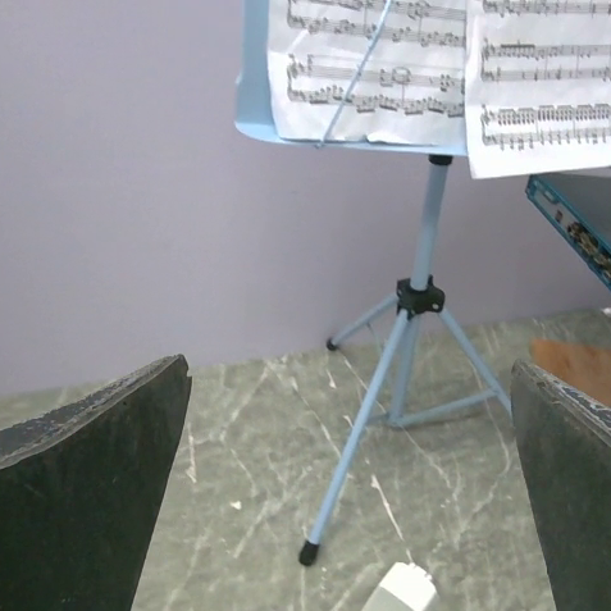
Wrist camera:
The remaining forward travel before the fingers are even with the paper at (405, 104) is 33.5 cm.
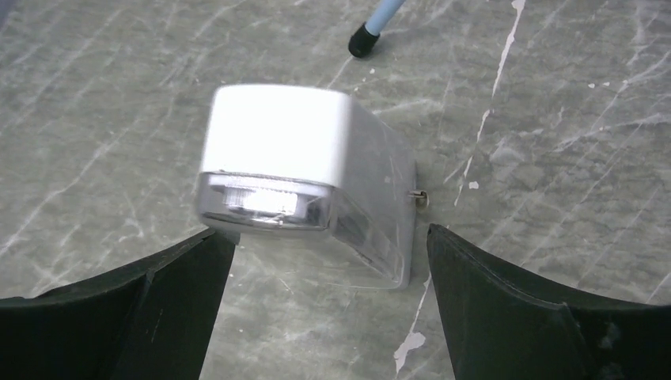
The remaining forward travel before the fingers are even with the leg at (364, 39) is 19.1 cm.
